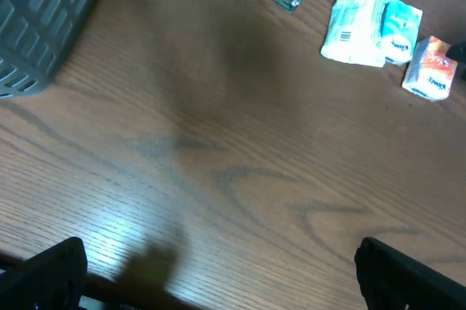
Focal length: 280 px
How broad is the orange pack, in inches?
2.2 inches
Please report the distance between the lens and the orange pack. (Unit: inches)
14.7 inches
